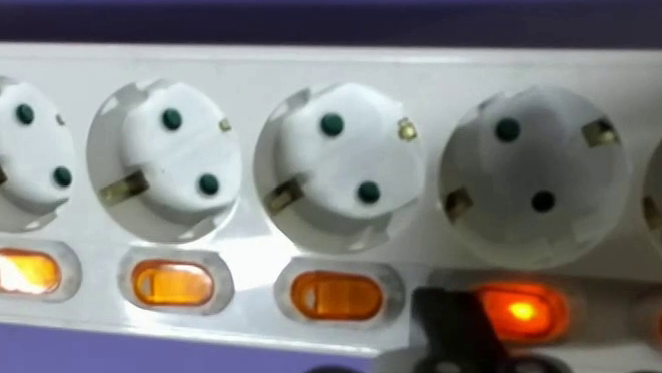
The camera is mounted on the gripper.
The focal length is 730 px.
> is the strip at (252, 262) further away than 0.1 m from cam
yes
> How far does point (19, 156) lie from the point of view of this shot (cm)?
~19.5 cm
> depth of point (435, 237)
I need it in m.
~0.163 m
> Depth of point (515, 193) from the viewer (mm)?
~169 mm
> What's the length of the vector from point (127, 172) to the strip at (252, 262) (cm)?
~4.2 cm
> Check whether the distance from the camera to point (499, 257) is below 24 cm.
yes
